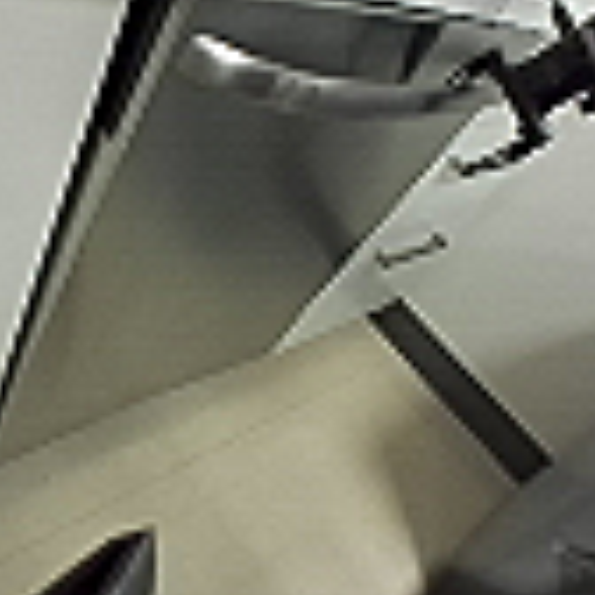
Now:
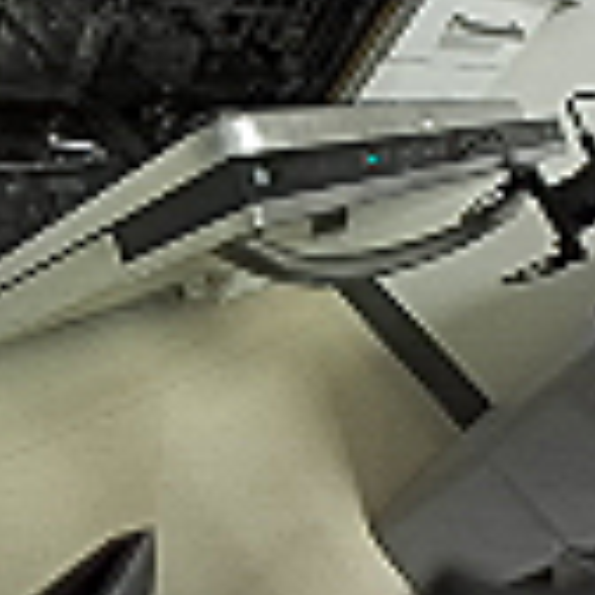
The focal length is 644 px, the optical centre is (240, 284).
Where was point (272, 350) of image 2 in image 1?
[322, 402]
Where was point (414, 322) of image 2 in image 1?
[462, 369]
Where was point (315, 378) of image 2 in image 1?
[365, 431]
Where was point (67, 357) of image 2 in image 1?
[120, 418]
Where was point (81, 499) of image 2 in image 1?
hidden
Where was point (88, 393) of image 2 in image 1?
[143, 455]
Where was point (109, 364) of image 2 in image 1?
[162, 424]
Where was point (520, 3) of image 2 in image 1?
hidden
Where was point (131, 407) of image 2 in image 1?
[185, 469]
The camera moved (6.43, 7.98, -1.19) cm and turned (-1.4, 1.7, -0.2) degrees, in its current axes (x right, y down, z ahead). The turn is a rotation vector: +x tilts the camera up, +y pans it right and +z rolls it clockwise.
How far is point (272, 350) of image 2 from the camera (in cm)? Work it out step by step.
In image 1: (322, 402)
Lens distortion: small
Without the rotation = (322, 402) rotated by (1.4, -1.7, 0.2) degrees = (302, 386)
Shift in y = 386 - 350 = 36 px
Pixels from centre = 386 - 284 = 102 px
Depth = (focal length * move down - pixels from centre * move ahead) / shift = (644 * 7.98 - 102 * (-1.19)) / 36 = (5139.12 - (-121.38)) / 36 = 5260.5 / 36 = 146.1 cm
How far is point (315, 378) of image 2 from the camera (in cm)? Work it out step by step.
In image 1: (365, 431)
Lens distortion: small
Without the rotation = (365, 431) rotated by (1.4, -1.7, 0.2) degrees = (344, 414)
Shift in y = 414 - 378 = 36 px
Pixels from centre = 414 - 284 = 130 px
Depth = (focal length * move down - pixels from centre * move ahead) / shift = (644 * 7.98 - 130 * (-1.19)) / 36 = (5139.12 - (-154.7)) / 36 = 5293.82 / 36 = 147.1 cm
